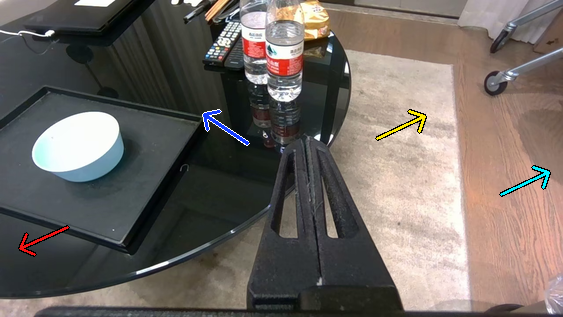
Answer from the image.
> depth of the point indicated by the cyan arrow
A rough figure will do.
987 millimeters
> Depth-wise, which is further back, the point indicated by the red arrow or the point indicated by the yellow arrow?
the point indicated by the yellow arrow
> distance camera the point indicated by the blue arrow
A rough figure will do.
527 millimeters
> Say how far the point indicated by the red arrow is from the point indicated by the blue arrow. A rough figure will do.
322 millimeters
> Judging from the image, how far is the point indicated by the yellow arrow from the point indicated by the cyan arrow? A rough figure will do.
451 millimeters
